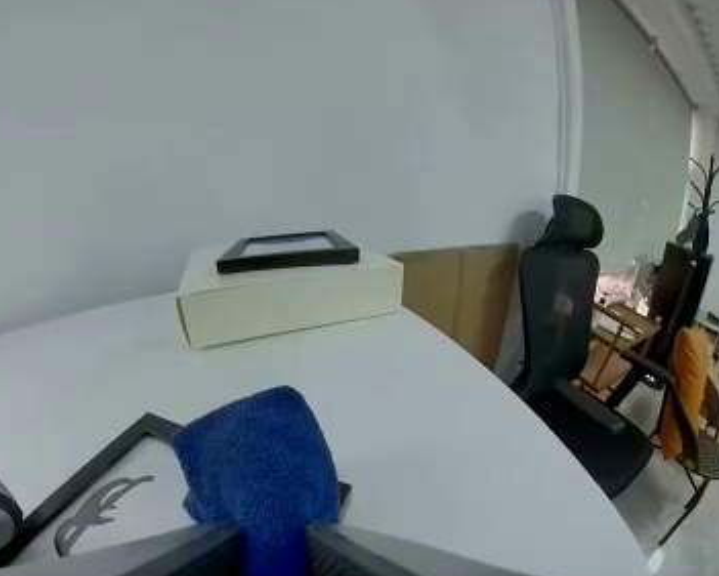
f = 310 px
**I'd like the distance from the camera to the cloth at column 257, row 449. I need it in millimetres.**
103mm.

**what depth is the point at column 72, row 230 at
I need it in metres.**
0.442m.

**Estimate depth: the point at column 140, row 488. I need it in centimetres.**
11.3cm.

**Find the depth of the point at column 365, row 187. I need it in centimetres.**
76.1cm.

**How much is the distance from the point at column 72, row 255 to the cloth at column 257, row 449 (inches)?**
24.7in.

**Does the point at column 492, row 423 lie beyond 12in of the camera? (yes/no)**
No.

